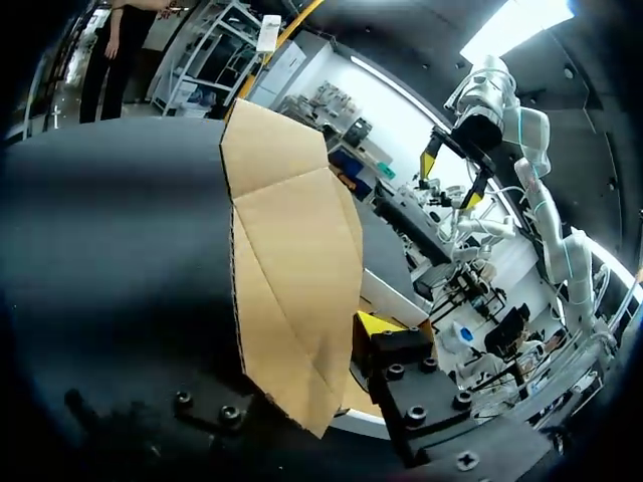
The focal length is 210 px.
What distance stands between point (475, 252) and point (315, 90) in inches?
187.72

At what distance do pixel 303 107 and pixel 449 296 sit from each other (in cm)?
437.0

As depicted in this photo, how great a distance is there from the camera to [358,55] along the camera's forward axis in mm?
3396

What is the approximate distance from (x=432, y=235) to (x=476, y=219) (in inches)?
15.33

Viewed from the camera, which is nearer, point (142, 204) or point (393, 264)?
point (142, 204)

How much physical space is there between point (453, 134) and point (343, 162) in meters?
4.329

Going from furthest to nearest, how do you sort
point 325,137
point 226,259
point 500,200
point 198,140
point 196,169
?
1. point 500,200
2. point 325,137
3. point 198,140
4. point 196,169
5. point 226,259

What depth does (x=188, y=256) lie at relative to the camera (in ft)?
0.546

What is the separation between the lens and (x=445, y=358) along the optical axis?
175.9cm

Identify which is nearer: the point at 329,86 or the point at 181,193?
the point at 181,193

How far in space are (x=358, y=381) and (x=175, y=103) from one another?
3203 mm

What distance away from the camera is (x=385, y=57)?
326.0 centimetres

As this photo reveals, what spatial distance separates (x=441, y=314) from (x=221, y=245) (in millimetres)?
2636

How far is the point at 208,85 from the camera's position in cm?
218.6

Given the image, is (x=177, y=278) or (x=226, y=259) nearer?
(x=177, y=278)

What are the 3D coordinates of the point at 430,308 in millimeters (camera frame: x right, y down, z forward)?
(1002, 684, 1721)

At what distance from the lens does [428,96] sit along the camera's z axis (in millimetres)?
3404

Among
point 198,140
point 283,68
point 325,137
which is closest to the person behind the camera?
point 198,140

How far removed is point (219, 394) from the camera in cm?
10.0

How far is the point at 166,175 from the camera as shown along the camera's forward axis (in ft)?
0.703

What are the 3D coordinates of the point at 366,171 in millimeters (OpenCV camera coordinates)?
(943, -1417, 4451)

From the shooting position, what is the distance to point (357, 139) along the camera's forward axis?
4.106m

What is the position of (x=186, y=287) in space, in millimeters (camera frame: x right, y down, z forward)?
(-112, 43, 145)
